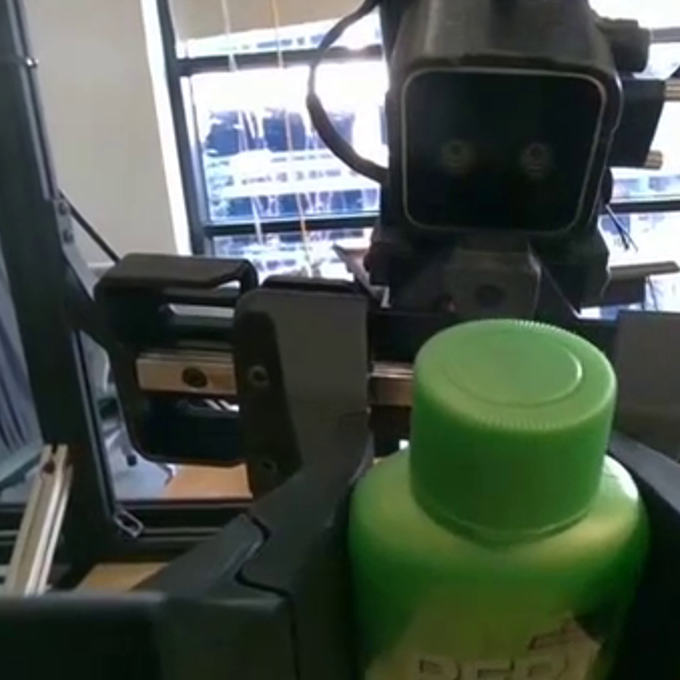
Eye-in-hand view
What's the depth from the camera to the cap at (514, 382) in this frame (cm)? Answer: 6.6
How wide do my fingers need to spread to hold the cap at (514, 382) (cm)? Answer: 2.0
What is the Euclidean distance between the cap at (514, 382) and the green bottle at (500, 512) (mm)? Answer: 13
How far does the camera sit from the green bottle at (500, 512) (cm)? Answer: 6.6
